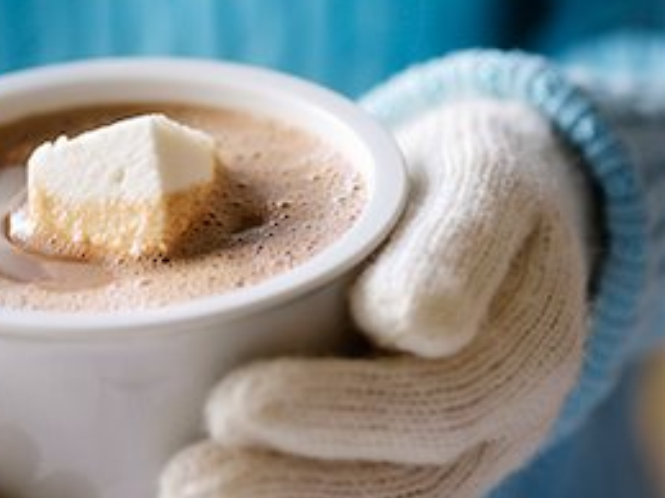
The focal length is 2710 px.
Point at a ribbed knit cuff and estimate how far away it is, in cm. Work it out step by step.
Pixel: (599, 165)
Endpoints: (476, 52), (635, 334)
Apparent span = sqrt((635 - 476)**2 + (334 - 52)**2) = 324 px
Physical span ~ 6.9 cm
Distance = focal length * physical span / apparent span = 2710 * 6.9 / 324 = 57.7 cm
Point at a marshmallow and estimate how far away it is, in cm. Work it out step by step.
Pixel: (119, 188)
Endpoints: (11, 219), (214, 163)
Apparent span = sqrt((214 - 11)**2 + (219 - 163)**2) = 211 px
Physical span ~ 3.8 cm
Distance = focal length * physical span / apparent span = 2710 * 3.8 / 211 = 48.8 cm
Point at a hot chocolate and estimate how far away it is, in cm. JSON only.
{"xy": [211, 257], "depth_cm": 48.8}
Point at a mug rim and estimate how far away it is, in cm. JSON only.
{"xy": [114, 319], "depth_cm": 45.4}
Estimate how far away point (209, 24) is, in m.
0.679
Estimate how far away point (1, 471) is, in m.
0.477
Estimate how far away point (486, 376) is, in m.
0.492
